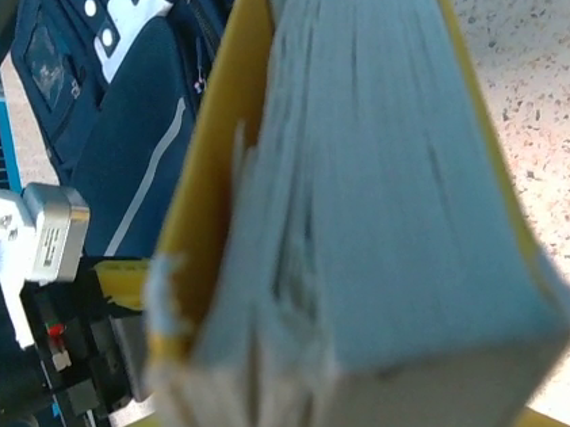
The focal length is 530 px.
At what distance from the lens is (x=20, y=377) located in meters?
0.29

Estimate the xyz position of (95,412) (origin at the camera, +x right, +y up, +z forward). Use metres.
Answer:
(-0.100, -0.105, 0.296)

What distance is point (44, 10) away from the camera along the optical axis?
50.9cm

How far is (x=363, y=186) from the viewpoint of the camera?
0.180ft

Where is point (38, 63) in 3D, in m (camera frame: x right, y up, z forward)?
(-0.243, 0.150, 0.542)

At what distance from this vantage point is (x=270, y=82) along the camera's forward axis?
64 millimetres

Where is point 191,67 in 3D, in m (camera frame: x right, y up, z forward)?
(-0.060, 0.096, 0.349)

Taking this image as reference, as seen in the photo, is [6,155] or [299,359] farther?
[6,155]

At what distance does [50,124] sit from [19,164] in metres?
0.30

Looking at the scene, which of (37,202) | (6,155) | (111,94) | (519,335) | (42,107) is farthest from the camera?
(6,155)

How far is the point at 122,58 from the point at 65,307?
0.20 meters

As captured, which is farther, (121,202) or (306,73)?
(121,202)

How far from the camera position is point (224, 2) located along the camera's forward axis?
334 mm

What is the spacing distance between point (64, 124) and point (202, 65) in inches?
9.35

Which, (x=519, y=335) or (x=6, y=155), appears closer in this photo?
(x=519, y=335)

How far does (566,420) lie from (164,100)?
0.30 m

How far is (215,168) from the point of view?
61 mm

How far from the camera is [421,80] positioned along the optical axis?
5.9cm

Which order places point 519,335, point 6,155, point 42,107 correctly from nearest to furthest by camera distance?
point 519,335 → point 42,107 → point 6,155

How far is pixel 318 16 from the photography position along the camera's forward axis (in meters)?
0.06

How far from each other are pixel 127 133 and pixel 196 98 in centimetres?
8.8

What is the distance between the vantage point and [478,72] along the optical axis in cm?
25.8

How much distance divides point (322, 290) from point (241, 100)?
0.086 ft
